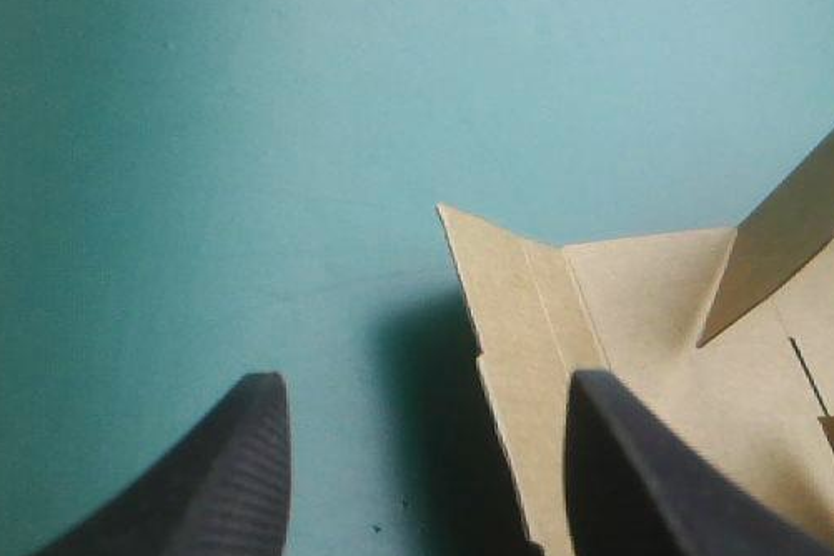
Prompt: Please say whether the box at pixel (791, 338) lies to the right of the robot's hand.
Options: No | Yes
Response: Yes

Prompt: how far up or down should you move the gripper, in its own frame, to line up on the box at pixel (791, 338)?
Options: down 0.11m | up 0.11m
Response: down 0.11m

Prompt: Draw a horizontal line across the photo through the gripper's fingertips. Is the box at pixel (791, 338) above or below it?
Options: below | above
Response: above

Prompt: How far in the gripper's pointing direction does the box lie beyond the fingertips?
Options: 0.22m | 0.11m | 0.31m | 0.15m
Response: 0.22m

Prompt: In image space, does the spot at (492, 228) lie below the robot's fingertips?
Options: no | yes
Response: no

